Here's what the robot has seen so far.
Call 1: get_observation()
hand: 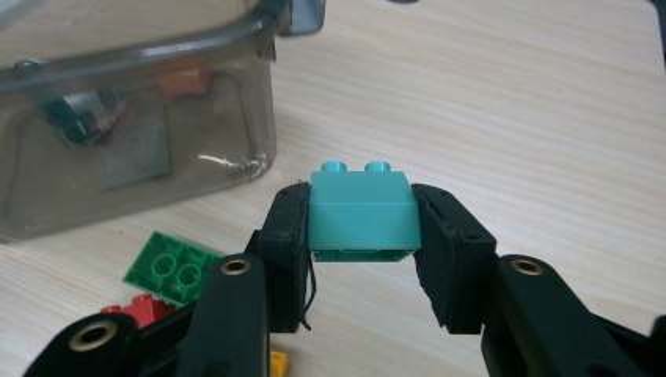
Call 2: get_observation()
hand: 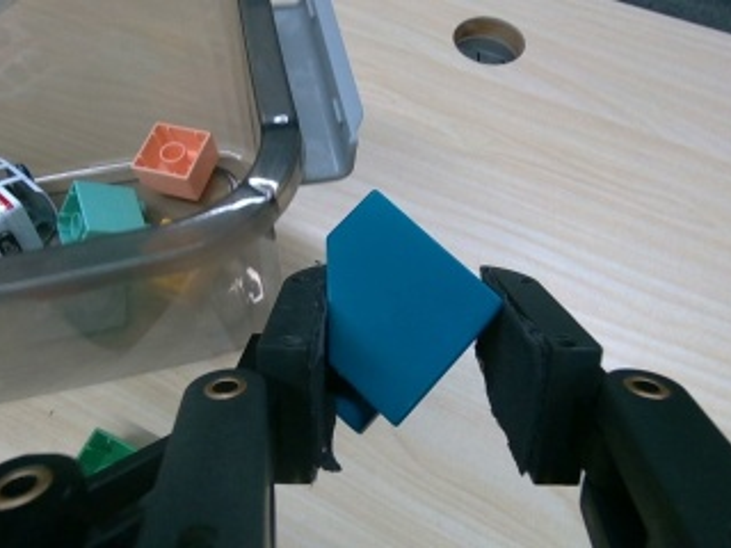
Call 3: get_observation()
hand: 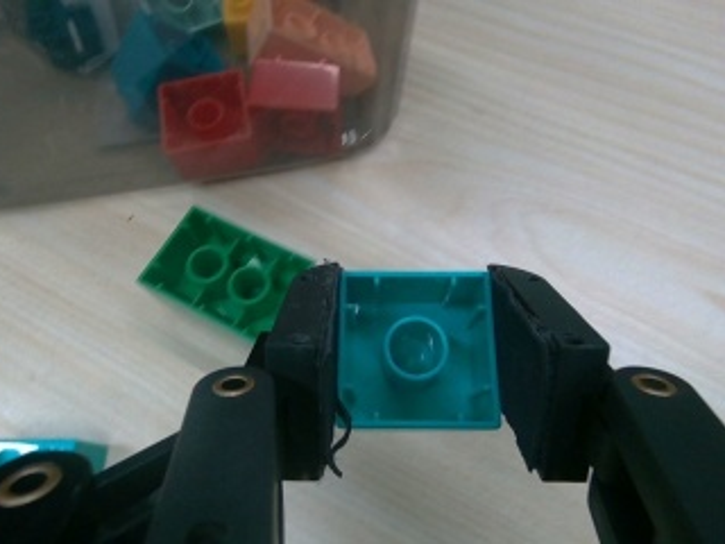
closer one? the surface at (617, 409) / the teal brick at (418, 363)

the surface at (617, 409)

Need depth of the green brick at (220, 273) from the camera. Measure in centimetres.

~15.7 cm

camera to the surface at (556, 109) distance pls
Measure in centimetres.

~21.2 cm

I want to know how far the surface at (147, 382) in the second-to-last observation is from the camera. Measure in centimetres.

~23.1 cm

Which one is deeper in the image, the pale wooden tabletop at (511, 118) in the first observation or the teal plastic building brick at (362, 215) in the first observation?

the pale wooden tabletop

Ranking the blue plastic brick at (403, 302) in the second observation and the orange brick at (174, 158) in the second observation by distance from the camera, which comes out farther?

the orange brick

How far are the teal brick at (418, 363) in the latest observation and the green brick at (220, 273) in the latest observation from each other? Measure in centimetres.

~8.5 cm

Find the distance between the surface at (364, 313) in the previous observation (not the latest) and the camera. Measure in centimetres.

~9.1 cm

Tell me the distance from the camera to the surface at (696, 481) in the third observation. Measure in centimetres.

~5.2 cm

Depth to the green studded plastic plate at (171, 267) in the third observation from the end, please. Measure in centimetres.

~19.6 cm

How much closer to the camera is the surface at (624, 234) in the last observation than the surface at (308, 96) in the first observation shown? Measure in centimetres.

9.5 cm

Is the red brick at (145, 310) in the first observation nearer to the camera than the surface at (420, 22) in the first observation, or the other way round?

the red brick at (145, 310) in the first observation

